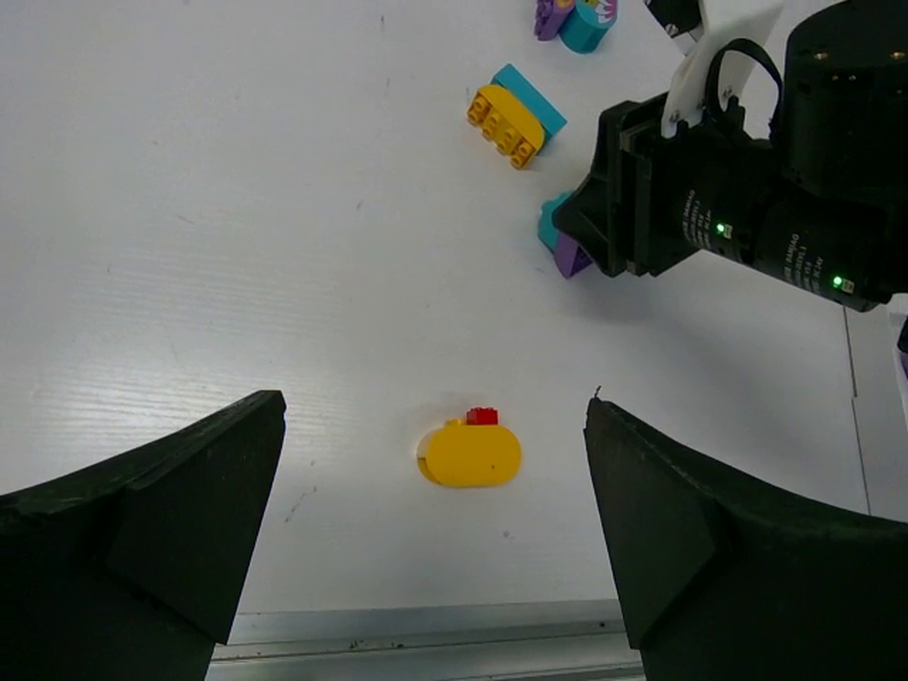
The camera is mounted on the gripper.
What's the approach-axis offset to the purple brick at pixel x=572, y=258 from the fingertips?
Around 8.9 in
How far laterally do the gripper fingers have to travel to be aligned with the purple brick at pixel x=572, y=258?
Right by 3.6 in
